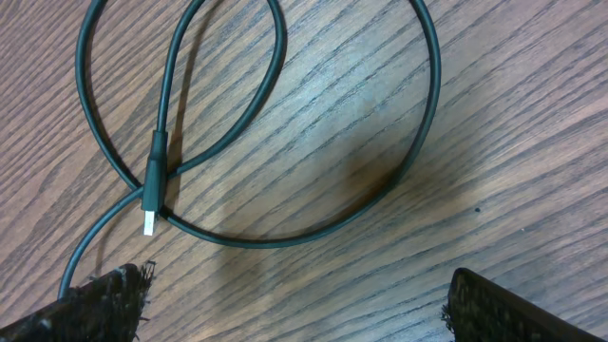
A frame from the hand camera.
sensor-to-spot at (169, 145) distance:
155 millimetres
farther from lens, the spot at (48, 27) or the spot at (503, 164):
the spot at (48, 27)
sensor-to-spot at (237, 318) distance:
157 millimetres
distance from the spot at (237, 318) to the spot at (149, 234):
62 millimetres
